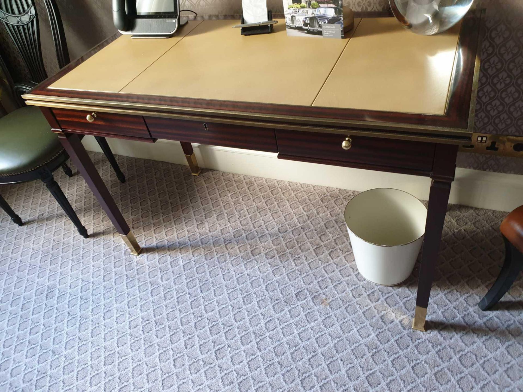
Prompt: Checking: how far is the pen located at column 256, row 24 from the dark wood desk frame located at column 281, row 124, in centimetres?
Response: 47.7 cm

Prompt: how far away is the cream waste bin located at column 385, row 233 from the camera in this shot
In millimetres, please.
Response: 2149 mm

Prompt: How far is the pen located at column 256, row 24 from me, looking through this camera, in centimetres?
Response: 193.7 cm

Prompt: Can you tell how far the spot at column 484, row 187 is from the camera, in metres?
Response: 2.181 m

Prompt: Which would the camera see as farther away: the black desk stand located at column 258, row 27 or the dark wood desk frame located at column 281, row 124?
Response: the black desk stand

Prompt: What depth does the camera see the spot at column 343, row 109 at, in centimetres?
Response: 157.4 cm

